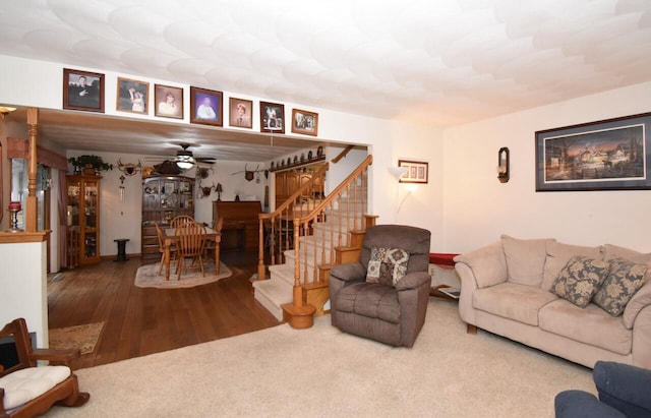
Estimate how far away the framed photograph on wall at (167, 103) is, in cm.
303.9
